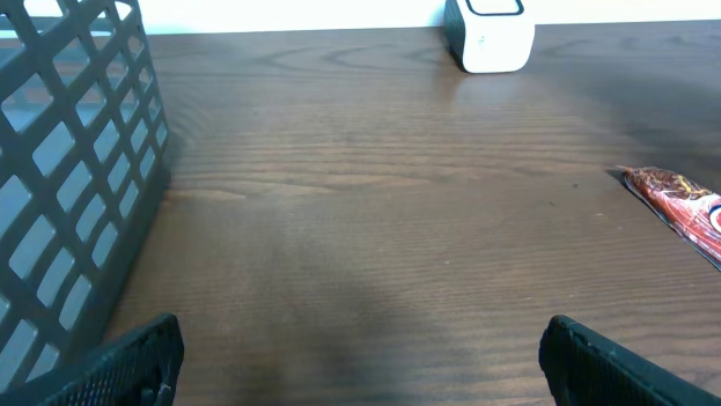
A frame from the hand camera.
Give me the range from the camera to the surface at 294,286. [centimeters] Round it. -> The camera is separated from the surface at 294,286 by 25 cm.
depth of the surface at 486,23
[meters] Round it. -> The surface at 486,23 is at a depth of 0.43 m.
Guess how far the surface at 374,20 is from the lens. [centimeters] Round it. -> The z-distance from the camera to the surface at 374,20 is 56 cm.
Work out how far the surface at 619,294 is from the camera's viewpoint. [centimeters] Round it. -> The range from the camera to the surface at 619,294 is 26 cm.
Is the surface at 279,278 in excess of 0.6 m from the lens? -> no
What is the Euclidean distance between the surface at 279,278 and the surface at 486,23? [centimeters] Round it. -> The surface at 279,278 and the surface at 486,23 sit about 37 cm from each other.
